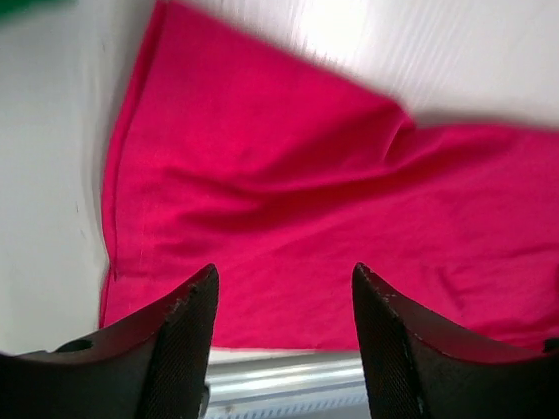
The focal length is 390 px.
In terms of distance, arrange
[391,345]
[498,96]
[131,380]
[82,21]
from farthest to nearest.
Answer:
[498,96]
[82,21]
[391,345]
[131,380]

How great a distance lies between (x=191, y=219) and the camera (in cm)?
23.8

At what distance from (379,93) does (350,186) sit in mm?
56

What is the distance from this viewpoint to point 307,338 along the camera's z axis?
1.251 ft

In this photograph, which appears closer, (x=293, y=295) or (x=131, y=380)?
(x=131, y=380)

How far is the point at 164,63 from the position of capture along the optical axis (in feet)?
0.575

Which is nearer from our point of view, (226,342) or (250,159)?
(250,159)

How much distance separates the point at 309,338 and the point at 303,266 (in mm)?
118

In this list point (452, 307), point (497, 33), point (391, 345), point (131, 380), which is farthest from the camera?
point (452, 307)

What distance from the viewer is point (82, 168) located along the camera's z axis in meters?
0.208

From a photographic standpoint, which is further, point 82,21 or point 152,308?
point 82,21

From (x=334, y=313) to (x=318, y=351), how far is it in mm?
71

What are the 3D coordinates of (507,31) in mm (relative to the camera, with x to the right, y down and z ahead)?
(123, -96, 210)

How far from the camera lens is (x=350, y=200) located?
0.789ft

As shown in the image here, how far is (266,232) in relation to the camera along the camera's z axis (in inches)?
9.75

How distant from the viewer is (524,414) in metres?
0.045

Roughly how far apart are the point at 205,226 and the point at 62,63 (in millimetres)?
113

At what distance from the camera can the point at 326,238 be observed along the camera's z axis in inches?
11.09

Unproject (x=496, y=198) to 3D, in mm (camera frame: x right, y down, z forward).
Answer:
(167, -8, 295)

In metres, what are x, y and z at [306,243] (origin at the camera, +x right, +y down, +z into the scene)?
(0.019, 0.024, 0.280)

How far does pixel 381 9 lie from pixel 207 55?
0.086m

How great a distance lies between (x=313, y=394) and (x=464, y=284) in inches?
9.31

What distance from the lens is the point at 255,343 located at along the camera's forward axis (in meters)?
0.364
